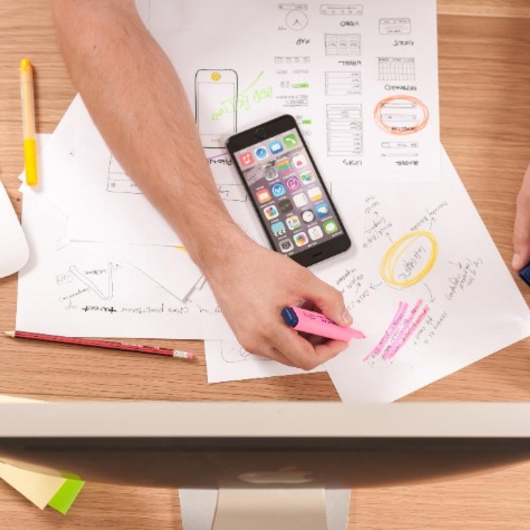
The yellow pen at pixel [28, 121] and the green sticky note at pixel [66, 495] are 36.3 cm apart.
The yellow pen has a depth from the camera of 108.5 cm.
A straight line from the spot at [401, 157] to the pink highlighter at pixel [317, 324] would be 20.5 cm long.
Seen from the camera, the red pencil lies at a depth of 103.8 cm.
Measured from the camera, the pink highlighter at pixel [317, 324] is 100.1 cm away.
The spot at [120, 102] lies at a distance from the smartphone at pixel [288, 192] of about 18.4 cm.
